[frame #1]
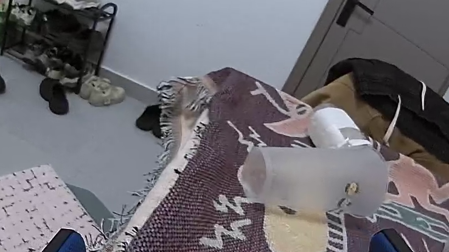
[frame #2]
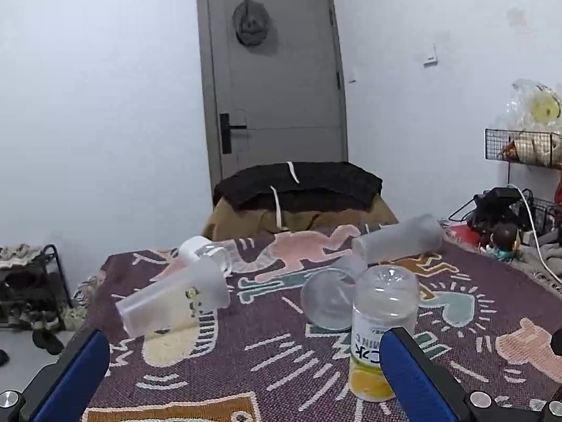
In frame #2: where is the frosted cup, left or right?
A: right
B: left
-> B
